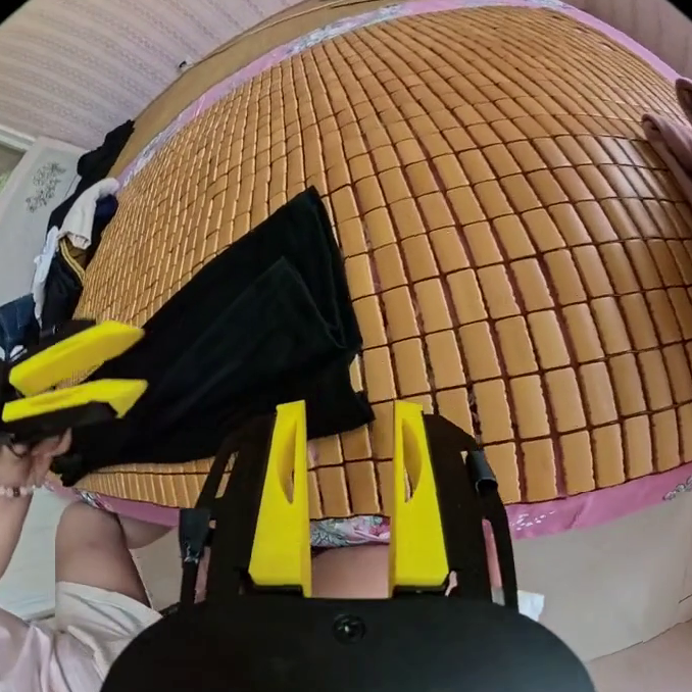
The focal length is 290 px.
the surface at (354, 285) depth (from camera) (centimeters): 22.8
distance camera to the surface at (263, 256) (centimeters): 27.5
point-to-point distance the surface at (263, 256)–the surface at (375, 194) (centimeters): 12.0
the surface at (385, 369) depth (centimeters): 20.2
depth reading for the surface at (254, 348) (centimeters): 24.8
the surface at (427, 530) depth from viewpoint (centimeters): 6.0
farther of the surface at (185, 201) and the surface at (375, 194): surface at (185, 201)
